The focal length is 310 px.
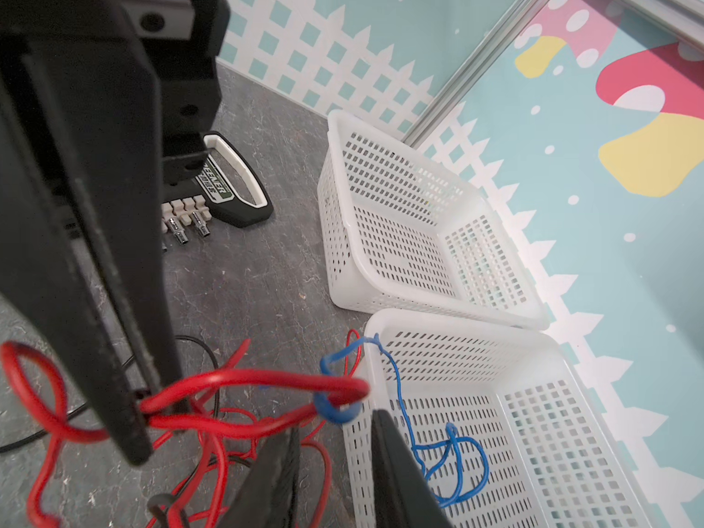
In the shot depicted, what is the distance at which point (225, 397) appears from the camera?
254 mm

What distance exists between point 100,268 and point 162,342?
0.019 meters

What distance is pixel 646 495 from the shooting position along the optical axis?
390 mm

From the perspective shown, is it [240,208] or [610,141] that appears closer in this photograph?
[240,208]

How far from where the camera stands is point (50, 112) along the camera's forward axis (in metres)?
0.052

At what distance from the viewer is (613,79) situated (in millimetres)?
485

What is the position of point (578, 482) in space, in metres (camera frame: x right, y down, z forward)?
(0.263, 0.238, 0.386)

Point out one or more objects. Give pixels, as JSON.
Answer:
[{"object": "blue cable", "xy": [335, 416]}]

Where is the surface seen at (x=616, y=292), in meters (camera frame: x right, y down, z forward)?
(0.355, 0.035, 0.442)

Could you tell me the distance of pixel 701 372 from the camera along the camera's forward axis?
0.374m

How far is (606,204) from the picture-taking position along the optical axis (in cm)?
46.6

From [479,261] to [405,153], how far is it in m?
0.217

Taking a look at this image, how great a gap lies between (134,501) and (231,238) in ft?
0.722

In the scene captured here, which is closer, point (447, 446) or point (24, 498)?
point (24, 498)

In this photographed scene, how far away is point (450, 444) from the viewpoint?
1.180ft

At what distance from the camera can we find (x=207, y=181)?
33.4 cm

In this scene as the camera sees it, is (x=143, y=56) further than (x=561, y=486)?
No

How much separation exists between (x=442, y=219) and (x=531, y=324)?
243 mm
